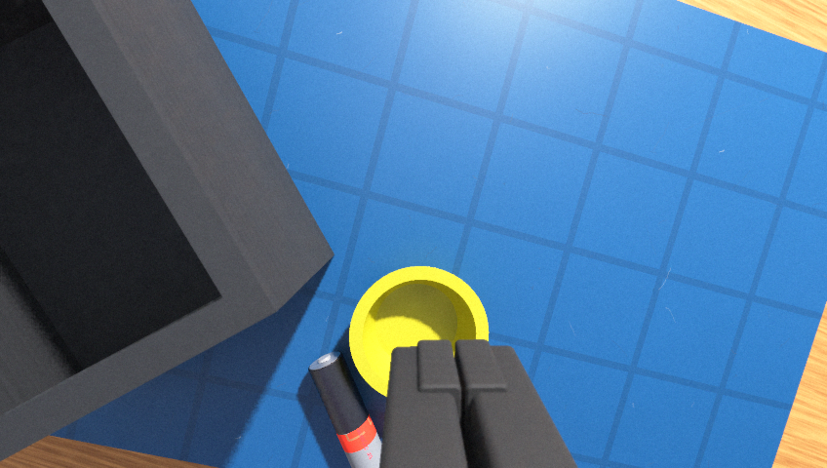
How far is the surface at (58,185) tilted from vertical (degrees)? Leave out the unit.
90
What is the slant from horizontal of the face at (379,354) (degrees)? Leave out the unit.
66
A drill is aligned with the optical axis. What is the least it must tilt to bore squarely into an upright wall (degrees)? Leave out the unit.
84
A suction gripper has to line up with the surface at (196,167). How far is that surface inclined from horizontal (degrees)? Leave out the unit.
89
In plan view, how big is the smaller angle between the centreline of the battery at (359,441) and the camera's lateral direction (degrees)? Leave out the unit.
68
